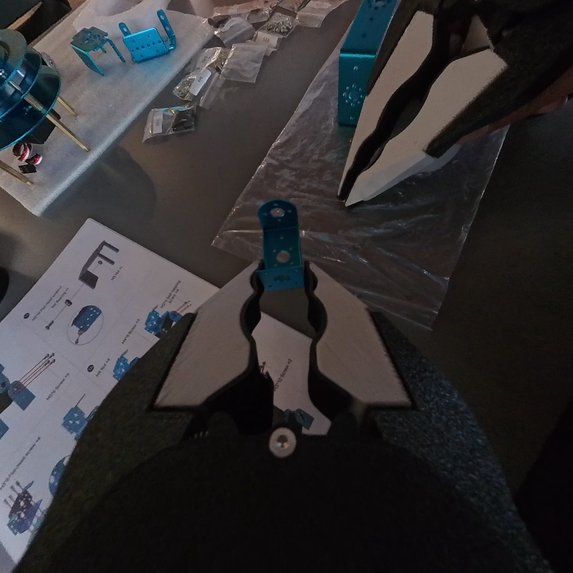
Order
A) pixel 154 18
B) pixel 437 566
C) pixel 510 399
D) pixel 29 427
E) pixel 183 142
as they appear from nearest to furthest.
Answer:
1. pixel 437 566
2. pixel 510 399
3. pixel 29 427
4. pixel 183 142
5. pixel 154 18

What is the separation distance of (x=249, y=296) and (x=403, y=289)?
0.114m

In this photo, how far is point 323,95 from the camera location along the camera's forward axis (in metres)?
0.233

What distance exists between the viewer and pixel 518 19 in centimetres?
10.2

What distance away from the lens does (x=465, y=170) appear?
7.22 inches

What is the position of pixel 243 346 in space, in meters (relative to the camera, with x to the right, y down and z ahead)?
(-0.014, 0.020, 0.079)

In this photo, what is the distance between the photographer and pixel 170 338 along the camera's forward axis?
0.082 metres

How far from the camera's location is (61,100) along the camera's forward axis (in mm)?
271

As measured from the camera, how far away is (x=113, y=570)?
0.120 feet

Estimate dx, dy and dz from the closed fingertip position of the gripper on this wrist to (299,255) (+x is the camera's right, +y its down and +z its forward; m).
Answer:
(0.008, -0.004, -0.009)

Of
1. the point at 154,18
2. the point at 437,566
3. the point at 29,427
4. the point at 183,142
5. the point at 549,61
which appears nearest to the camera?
the point at 437,566

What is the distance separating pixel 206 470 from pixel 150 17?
0.485 m

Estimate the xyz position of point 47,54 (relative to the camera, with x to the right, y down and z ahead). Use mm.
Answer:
(-312, -303, 314)

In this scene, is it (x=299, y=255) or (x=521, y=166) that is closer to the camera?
(x=299, y=255)

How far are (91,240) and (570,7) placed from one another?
12.81 inches

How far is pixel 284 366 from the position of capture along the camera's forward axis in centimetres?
16.2

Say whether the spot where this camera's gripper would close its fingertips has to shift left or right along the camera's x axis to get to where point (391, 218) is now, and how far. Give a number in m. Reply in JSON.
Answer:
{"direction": "right", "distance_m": 0.080}

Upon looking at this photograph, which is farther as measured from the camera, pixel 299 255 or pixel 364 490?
pixel 299 255

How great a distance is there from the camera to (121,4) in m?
0.352

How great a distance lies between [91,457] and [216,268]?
15.3 cm

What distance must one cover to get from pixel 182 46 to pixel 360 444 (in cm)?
43.1

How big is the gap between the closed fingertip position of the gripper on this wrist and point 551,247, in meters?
0.173

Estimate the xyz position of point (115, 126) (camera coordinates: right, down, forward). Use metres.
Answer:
(-0.190, -0.177, 0.267)

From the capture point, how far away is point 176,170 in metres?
0.237

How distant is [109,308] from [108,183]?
137mm

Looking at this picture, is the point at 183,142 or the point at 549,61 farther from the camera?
the point at 183,142

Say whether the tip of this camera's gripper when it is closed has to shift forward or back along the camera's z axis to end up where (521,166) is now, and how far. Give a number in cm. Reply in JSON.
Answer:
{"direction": "forward", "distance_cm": 2.4}
